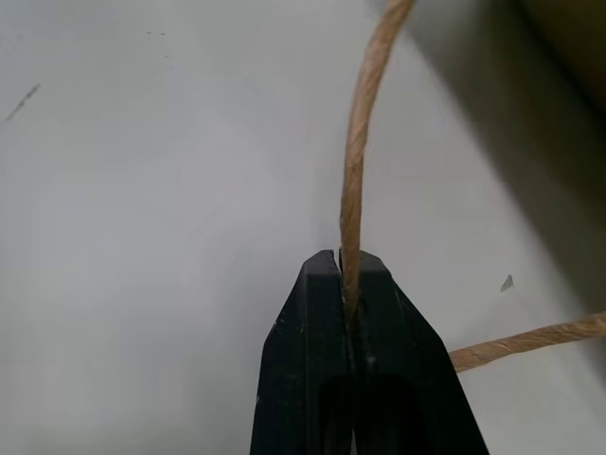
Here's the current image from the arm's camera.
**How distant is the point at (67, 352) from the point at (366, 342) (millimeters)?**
73 millimeters

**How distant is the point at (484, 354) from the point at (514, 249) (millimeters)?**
39 millimeters

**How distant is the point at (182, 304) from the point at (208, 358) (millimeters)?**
15 millimeters

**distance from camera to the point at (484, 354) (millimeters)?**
93 millimeters

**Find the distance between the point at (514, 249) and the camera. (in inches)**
4.5 inches

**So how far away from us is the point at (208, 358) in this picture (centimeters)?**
8.9 centimeters

